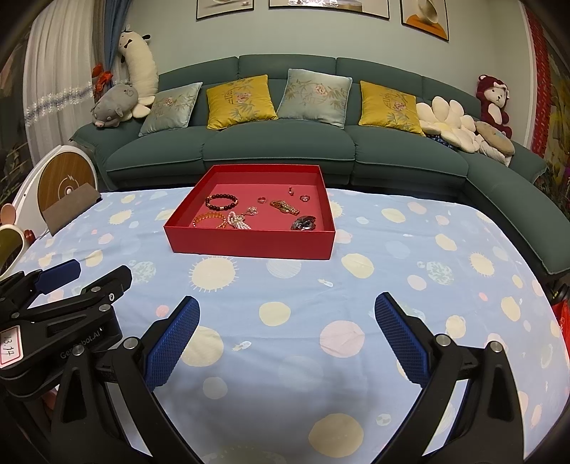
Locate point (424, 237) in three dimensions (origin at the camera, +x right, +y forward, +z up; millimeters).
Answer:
(248, 335, -11)

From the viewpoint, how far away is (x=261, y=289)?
0.259 m

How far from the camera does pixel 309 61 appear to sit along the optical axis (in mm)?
1201

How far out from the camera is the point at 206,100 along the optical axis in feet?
4.033

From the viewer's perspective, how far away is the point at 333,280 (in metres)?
0.270

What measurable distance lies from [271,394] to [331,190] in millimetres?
402

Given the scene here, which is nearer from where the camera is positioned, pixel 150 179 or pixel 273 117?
pixel 150 179

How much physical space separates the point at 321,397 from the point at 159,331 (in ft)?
0.524

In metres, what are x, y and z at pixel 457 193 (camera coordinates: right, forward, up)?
(0.964, 0.938, 0.212)

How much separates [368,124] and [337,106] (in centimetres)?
21.0

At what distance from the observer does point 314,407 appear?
0.146m

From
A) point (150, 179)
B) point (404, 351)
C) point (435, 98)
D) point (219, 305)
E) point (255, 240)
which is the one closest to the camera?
point (404, 351)

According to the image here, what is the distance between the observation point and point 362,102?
1184 millimetres

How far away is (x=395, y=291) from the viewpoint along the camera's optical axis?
0.818ft

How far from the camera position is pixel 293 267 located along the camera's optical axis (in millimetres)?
289

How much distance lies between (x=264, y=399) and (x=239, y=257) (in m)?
0.193

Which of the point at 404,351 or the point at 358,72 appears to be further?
the point at 358,72
